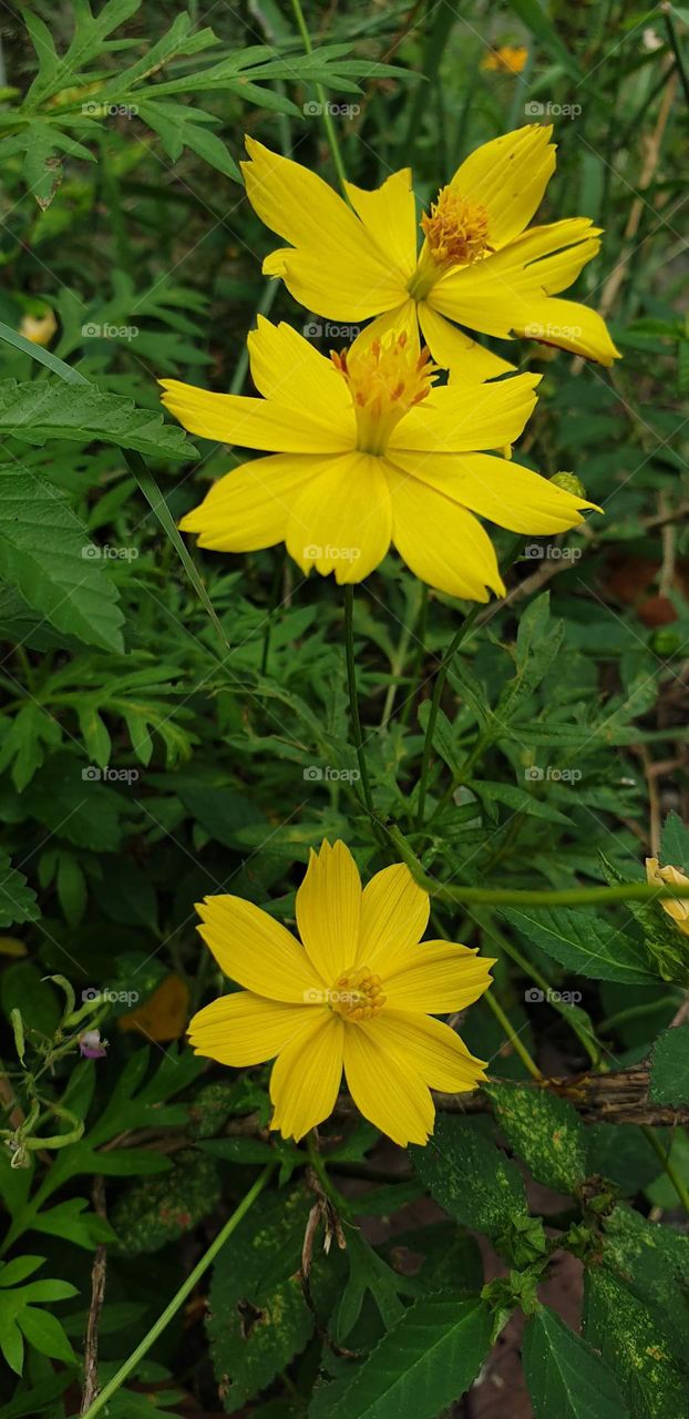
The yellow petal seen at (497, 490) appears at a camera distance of 22.9 cm.
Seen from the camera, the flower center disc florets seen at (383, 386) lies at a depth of 23.1 cm.
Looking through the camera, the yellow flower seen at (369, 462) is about 23.5 cm away.
